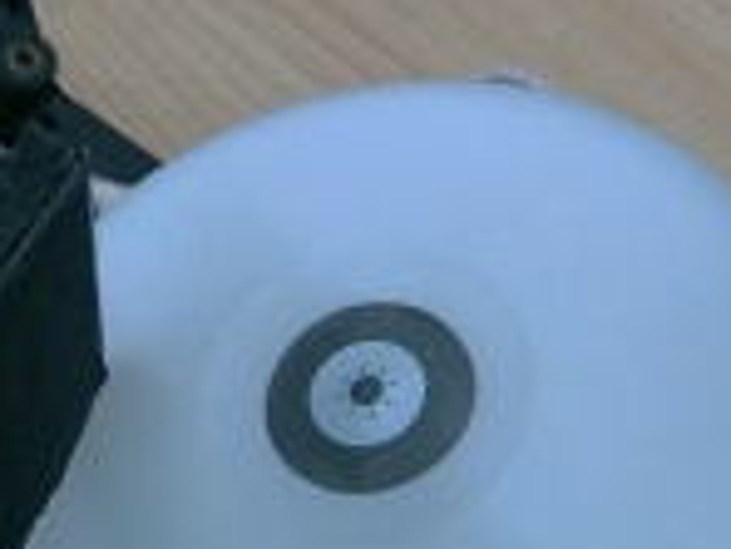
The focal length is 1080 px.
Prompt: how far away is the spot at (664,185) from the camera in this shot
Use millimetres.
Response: 99

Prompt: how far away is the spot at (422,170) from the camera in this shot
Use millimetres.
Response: 113

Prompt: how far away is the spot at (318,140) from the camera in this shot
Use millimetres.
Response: 118

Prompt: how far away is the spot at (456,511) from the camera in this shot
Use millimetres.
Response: 93

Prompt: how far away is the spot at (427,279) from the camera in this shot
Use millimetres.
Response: 105

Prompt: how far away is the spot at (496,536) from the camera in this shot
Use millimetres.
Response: 91

